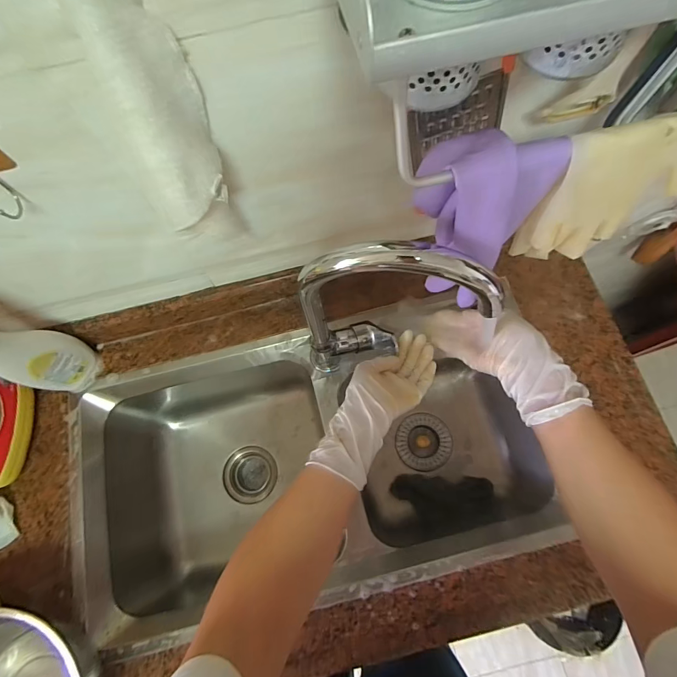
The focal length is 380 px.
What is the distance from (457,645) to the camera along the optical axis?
114.5 cm

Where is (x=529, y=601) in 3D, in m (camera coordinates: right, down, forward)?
(0.256, 0.351, 0.490)

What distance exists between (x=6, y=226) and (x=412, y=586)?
2.120 feet

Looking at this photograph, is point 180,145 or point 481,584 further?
point 481,584

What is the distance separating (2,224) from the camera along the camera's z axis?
0.390 m

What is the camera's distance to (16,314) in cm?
52.7

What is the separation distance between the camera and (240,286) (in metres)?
0.590

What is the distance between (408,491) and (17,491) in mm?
645

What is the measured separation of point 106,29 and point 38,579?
688 millimetres

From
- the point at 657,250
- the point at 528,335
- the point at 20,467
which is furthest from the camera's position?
the point at 657,250

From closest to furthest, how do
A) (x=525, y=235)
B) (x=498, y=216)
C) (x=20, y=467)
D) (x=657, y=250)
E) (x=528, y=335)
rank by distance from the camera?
(x=498, y=216) → (x=525, y=235) → (x=528, y=335) → (x=20, y=467) → (x=657, y=250)

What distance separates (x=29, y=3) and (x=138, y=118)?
0.251 feet

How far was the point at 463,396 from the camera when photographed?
0.743 metres

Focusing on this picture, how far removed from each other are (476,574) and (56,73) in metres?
0.684

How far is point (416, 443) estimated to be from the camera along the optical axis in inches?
29.50

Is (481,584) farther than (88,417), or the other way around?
(88,417)

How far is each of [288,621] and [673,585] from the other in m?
0.308

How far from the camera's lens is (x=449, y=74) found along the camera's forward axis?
21.9 centimetres

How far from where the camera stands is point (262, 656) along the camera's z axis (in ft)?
0.974

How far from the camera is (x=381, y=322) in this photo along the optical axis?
63.2 centimetres

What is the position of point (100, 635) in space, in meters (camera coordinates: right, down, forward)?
(-0.330, 0.413, 0.515)

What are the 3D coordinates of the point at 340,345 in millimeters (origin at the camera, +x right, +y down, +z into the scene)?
(4, 11, 550)

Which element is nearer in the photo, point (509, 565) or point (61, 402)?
point (509, 565)
